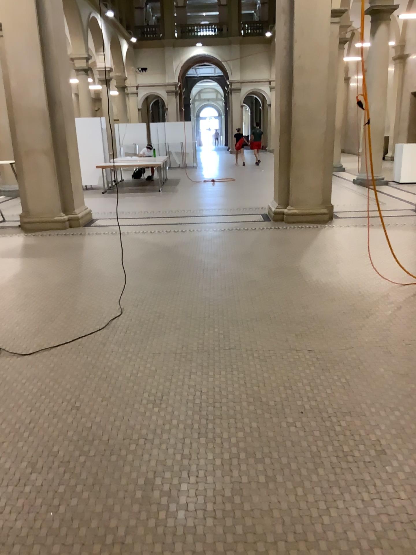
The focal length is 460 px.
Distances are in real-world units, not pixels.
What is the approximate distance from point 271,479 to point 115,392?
1.14 m

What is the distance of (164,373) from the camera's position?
9.91 ft

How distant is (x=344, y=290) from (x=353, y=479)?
2455 mm

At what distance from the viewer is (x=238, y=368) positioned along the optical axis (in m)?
3.05

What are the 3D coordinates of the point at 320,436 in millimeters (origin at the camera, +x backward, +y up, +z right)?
(-2354, -833, 576)

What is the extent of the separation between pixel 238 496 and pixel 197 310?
84.5 inches

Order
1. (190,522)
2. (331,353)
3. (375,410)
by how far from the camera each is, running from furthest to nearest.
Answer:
(331,353), (375,410), (190,522)

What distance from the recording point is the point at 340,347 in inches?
129

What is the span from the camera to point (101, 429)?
2.46 metres

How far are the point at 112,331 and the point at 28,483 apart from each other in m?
1.63

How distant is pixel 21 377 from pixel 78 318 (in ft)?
3.16

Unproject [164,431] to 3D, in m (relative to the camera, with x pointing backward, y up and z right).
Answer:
(-2.43, -0.84, -0.22)

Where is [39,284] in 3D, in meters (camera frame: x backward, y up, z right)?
(-4.83, -0.13, -1.75)

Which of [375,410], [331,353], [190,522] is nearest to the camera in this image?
[190,522]

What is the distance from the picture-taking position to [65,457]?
226cm

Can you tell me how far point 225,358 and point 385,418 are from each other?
1119 millimetres

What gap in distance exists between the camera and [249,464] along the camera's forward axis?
2.17 metres

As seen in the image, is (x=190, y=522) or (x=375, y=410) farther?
(x=375, y=410)

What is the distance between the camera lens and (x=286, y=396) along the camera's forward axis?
271 centimetres

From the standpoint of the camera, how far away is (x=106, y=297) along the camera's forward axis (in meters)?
4.39

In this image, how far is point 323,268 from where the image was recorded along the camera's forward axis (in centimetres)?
490

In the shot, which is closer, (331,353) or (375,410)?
(375,410)
